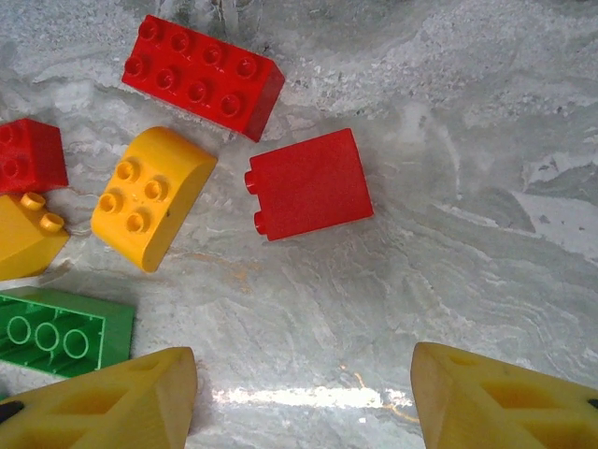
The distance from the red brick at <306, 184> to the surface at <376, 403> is 9.8 centimeters.
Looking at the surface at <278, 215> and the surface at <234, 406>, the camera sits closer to the surface at <278, 215>.
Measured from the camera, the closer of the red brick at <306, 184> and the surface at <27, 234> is the red brick at <306, 184>.
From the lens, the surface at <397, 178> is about 15.2 centimeters away.
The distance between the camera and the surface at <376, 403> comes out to 15.4 centimeters.
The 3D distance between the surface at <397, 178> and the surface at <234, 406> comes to 12.7 centimeters.
